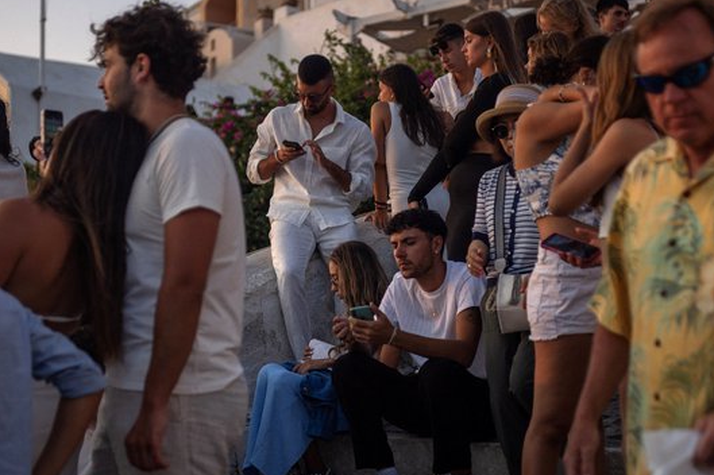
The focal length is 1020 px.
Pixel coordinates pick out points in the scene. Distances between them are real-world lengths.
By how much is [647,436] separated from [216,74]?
36.7 meters

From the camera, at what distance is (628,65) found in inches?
123

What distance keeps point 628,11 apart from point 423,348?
9.19 ft

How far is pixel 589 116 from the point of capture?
3.37m

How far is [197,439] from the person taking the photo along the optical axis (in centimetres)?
305

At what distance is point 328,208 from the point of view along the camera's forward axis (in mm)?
6925

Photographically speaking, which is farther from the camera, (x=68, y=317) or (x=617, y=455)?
(x=617, y=455)

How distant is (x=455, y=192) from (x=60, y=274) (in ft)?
10.2

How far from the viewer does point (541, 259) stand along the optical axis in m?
3.95

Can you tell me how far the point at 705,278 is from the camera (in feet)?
7.35

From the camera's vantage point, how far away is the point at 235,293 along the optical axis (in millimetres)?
3203

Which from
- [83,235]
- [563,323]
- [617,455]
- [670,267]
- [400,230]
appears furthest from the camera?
[400,230]

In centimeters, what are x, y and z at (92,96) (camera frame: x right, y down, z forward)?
(-754, -401, 2949)

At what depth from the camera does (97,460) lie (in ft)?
10.6

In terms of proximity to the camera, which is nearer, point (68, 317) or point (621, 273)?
point (621, 273)

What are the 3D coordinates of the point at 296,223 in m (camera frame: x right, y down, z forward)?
(-0.40, -0.09, 6.84)

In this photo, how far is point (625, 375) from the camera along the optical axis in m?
2.84

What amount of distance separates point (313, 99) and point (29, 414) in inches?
173

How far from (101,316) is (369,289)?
9.87ft

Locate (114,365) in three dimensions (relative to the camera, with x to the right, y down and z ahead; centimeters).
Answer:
(-74, 39, 312)

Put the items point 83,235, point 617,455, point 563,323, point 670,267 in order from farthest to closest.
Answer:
point 617,455 → point 563,323 → point 83,235 → point 670,267

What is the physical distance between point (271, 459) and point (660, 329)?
3401mm

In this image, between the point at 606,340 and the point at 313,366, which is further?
the point at 313,366
